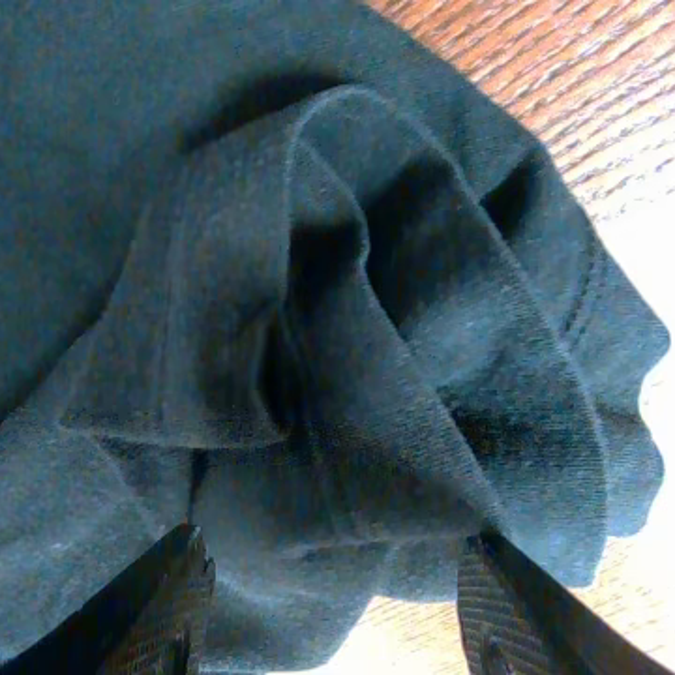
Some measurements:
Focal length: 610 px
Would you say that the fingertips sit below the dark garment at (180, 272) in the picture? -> Yes.
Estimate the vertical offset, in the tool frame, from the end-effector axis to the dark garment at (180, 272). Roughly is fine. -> The gripper should go 4 centimetres up.
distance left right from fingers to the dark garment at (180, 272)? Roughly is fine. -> Maybe 2 centimetres left.
